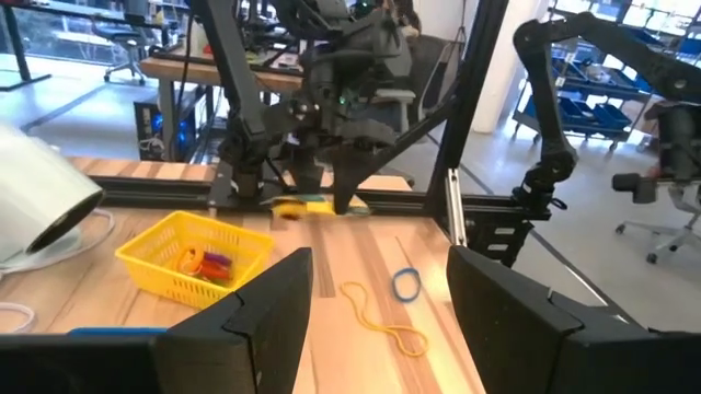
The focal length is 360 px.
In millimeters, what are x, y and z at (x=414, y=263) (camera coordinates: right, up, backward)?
(99, -101, -568)

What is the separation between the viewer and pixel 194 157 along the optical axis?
235.7 centimetres

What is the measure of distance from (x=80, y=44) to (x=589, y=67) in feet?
17.94

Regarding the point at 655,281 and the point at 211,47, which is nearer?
the point at 211,47

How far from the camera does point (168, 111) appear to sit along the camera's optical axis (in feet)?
5.99

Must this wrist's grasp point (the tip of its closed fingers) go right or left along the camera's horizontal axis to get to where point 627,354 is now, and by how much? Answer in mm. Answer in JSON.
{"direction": "right", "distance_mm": 26}

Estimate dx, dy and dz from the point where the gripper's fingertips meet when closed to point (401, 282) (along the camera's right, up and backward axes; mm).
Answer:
(61, -102, -412)

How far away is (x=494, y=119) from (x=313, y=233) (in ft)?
13.19

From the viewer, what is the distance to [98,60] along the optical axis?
12.160 feet

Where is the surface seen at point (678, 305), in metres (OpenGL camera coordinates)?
(1.843, -0.598, -1.987)

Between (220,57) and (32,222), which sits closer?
(32,222)

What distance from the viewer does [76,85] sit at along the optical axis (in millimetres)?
3657

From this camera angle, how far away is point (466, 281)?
93mm

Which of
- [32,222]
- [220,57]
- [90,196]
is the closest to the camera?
[32,222]

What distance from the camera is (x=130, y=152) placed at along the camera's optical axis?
2.55 meters

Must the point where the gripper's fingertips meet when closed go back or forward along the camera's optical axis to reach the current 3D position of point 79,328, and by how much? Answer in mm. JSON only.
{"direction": "forward", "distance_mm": 195}

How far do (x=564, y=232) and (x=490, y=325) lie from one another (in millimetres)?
2904

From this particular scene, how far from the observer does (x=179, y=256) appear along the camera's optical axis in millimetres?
476

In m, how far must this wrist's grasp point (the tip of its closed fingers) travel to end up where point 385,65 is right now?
0.33

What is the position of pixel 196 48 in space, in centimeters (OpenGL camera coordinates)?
(-83.2, 80.9, -187.7)

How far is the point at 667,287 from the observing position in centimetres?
212.5

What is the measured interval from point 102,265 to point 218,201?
0.625 feet

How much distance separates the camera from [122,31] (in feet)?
11.73

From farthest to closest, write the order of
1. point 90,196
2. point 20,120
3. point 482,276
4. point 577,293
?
point 20,120, point 577,293, point 90,196, point 482,276

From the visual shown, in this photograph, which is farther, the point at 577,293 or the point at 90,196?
the point at 577,293

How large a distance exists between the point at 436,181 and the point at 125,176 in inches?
22.57

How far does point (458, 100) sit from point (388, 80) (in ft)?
0.79
